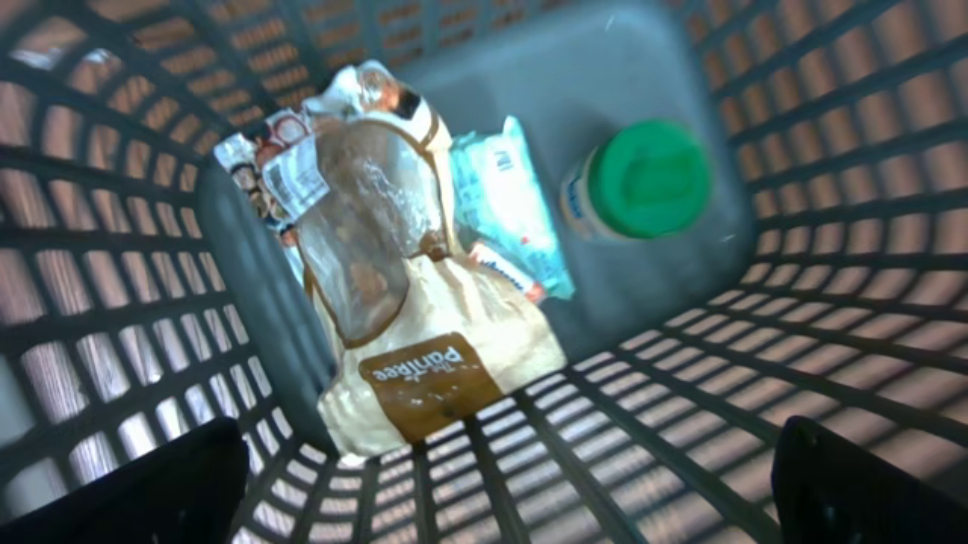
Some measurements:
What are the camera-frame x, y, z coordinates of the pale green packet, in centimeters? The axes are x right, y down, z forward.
(0.9, -4.6, 32.3)
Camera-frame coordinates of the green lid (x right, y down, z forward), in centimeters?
(9.2, -5.5, 27.4)
